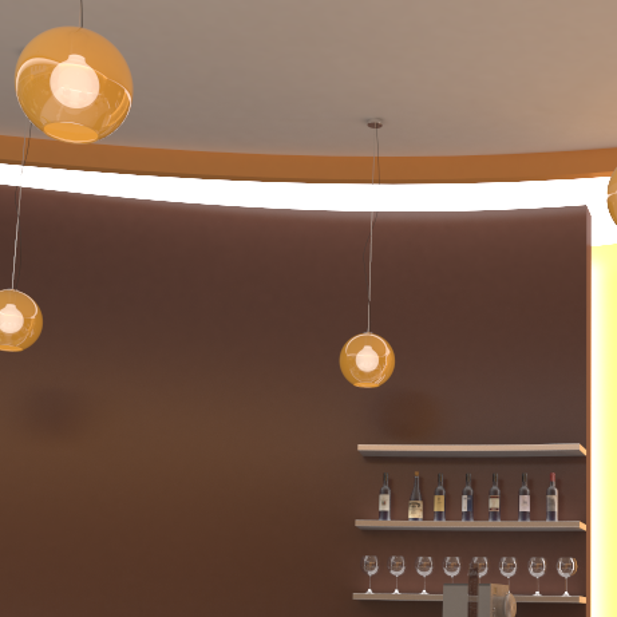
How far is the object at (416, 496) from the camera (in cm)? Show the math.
Edge pixels: (415, 471), (415, 521)
True span ≈ 29.8 cm
Span in pixels = 521 - 471 = 50 px
Focal length ≈ 1190 px
Depth = focal length * true span / span in pixels = 1190 * 29.8 / 50 = 709.2 cm
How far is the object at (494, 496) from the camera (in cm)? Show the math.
Edge pixels: (495, 472), (496, 521)
True span ≈ 29.1 cm
Span in pixels = sqrt((496 - 495)^2 + (521 - 472)^2) = 49 px
Depth = focal length * true span / span in pixels = 1190 * 29.1 / 49 = 706.7 cm
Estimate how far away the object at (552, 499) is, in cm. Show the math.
Edge pixels: (552, 472), (552, 521)
True span ≈ 28.7 cm
Span in pixels = 521 - 472 = 49 px
Depth = focal length * true span / span in pixels = 1190 * 28.7 / 49 = 697.0 cm
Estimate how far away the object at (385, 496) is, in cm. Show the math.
Edge pixels: (384, 473), (384, 520)
True span ≈ 28.2 cm
Span in pixels = 520 - 473 = 47 px
Depth = focal length * true span / span in pixels = 1190 * 28.2 / 47 = 714.0 cm
